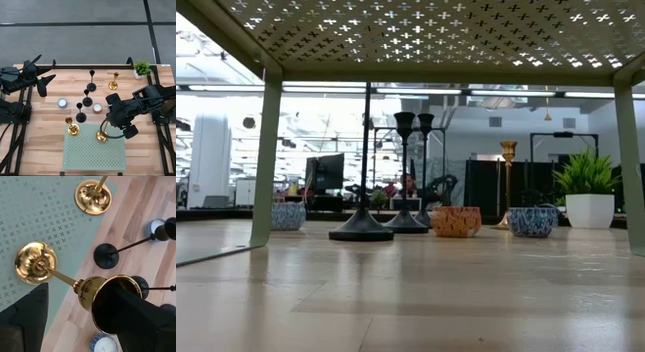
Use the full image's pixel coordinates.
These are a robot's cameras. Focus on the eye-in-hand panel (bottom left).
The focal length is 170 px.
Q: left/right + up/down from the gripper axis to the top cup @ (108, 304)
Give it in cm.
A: 1.5 cm right and 0.1 cm down
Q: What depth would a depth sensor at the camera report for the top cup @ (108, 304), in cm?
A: approx. 9.7 cm
